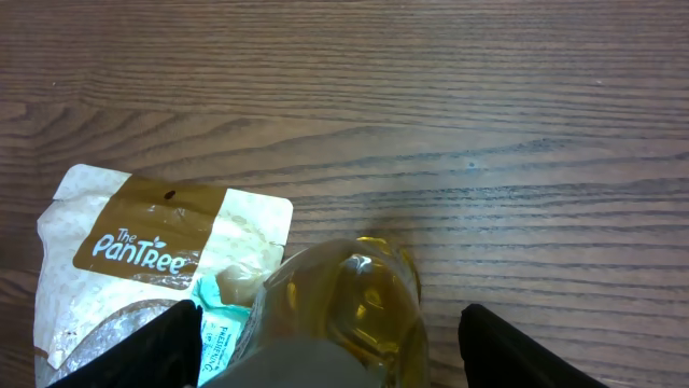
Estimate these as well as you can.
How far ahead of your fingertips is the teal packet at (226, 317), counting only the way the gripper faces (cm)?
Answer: 5.2
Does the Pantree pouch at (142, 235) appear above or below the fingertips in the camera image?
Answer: Above
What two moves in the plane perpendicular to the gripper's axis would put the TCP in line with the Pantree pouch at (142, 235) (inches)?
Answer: left 4.6 / down 1.4
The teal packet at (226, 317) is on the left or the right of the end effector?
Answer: left
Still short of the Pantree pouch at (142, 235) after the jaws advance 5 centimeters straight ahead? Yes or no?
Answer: Yes
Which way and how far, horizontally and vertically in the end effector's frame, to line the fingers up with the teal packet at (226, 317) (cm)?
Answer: left 5.4 / down 5.0
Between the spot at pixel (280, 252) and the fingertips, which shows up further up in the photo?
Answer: The spot at pixel (280, 252)
